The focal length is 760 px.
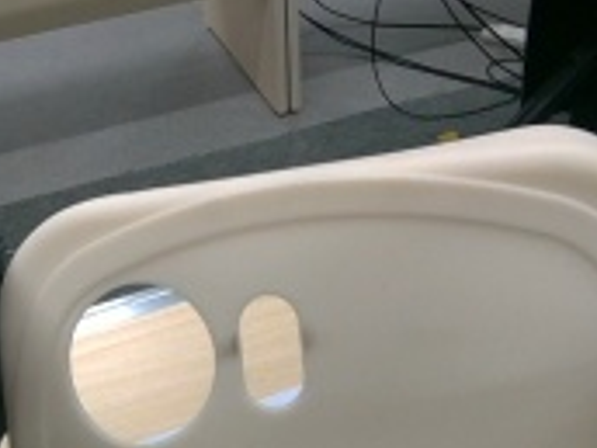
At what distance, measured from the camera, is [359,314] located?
0.089 metres

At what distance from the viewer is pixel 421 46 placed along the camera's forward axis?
2021 mm

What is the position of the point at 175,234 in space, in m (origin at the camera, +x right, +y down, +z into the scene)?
(-0.014, 0.001, 0.086)

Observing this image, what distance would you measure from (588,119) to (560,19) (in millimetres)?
221

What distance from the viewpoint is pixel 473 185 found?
86 millimetres

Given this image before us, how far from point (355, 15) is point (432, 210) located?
218.3cm

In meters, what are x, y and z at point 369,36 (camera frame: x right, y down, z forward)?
(0.192, -0.514, 2.080)

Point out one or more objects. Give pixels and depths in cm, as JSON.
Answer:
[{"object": "cream phone case", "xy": [355, 380], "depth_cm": 9.1}]

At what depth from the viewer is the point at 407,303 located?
0.089 meters

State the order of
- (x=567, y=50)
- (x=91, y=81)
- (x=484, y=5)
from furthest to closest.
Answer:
(x=484, y=5) > (x=91, y=81) > (x=567, y=50)

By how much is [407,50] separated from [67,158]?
0.927m

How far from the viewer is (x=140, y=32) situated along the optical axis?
217.8 centimetres

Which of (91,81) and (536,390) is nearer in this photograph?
(536,390)

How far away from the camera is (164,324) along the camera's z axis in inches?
17.47

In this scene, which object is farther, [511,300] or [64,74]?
[64,74]

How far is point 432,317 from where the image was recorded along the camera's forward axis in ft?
0.293

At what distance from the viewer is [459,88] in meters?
1.858

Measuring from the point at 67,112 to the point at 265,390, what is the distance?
1598 mm
